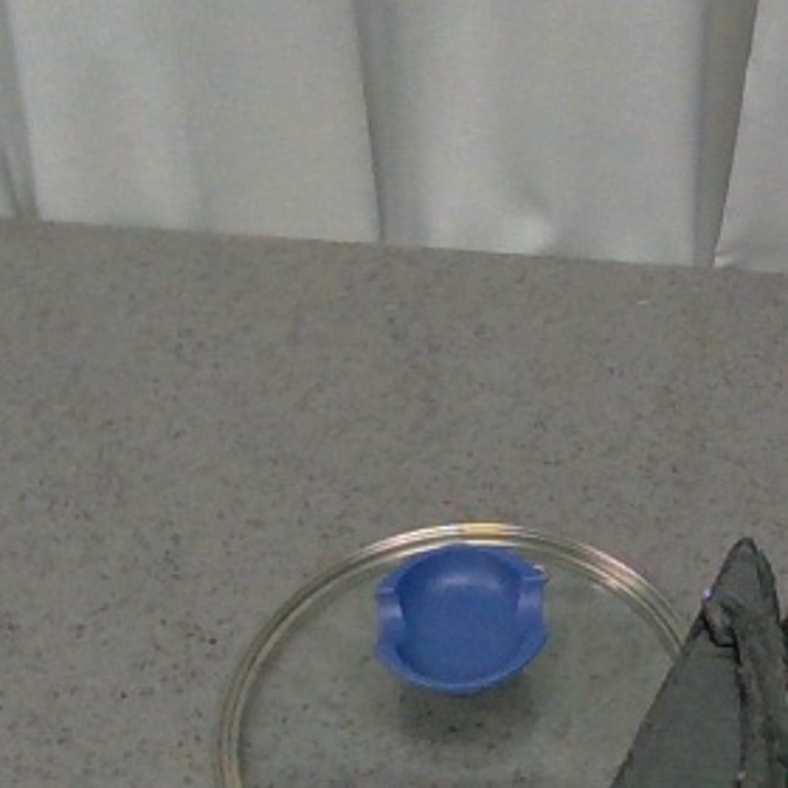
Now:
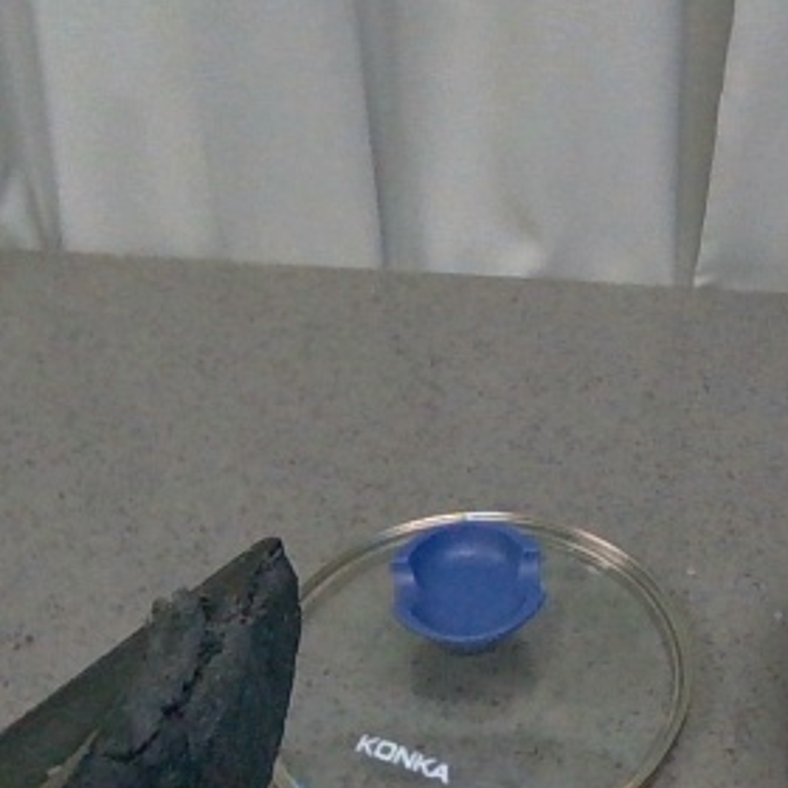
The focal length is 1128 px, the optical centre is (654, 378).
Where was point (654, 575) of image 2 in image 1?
[668, 597]
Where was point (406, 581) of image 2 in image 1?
[392, 615]
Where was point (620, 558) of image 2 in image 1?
[631, 579]
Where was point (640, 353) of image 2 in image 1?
[655, 341]
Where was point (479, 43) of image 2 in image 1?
[484, 0]
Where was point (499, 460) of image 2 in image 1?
[501, 461]
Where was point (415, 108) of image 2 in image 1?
[414, 70]
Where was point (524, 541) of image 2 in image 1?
[525, 568]
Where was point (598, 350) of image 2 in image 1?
[610, 337]
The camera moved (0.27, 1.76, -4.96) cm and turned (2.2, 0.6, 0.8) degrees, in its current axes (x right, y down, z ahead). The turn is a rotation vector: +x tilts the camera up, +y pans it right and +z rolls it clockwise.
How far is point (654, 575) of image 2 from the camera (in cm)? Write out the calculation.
In image 1: (668, 597)
Lens distortion: small
Corrected for the turn = (668, 597) rotated by (-2.2, -0.6, -0.8) degrees = (660, 642)
Parallax in y = 642 - 575 = 67 px
Pixels from centre = 642 - 378 = 264 px
Depth = (focal length * move down - pixels from centre * move ahead) / parallax = (1128 * 1.76 - 264 * (-4.96)) / 67 = (1985.28 - (-1309.44)) / 67 = 3294.72 / 67 = 49.2 cm
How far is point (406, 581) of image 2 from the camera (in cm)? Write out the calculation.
In image 1: (392, 615)
Lens distortion: small
Corrected for the turn = (392, 615) rotated by (-2.2, -0.6, -0.8) degrees = (381, 665)
Parallax in y = 665 - 581 = 84 px
Pixels from centre = 665 - 378 = 287 px
Depth = (focal length * move down - pixels from centre * move ahead) / parallax = (1128 * 1.76 - 287 * (-4.96)) / 84 = (1985.28 - (-1423.52)) / 84 = 3408.8 / 84 = 40.6 cm
